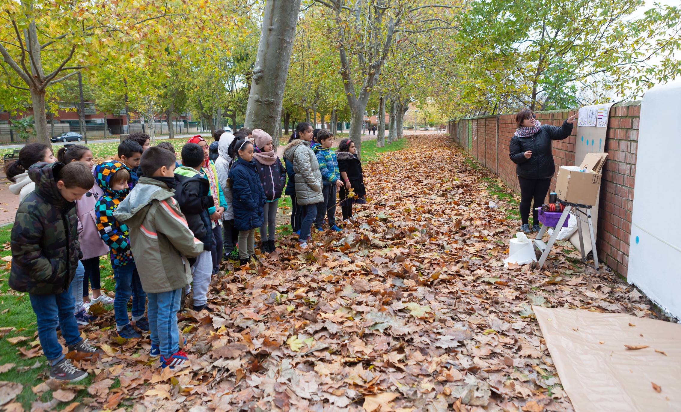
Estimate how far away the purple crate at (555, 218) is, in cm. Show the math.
Endpoints: (538, 216), (568, 222)
Actual size ≈ 38.2 cm
Size in pixels = sqrt((568 - 538)^2 + (222 - 216)^2) = 31 px
Focal length ≈ 440 px
Depth = focal length * actual size / size in pixels = 440 * 38.2 / 31 = 542.2 cm
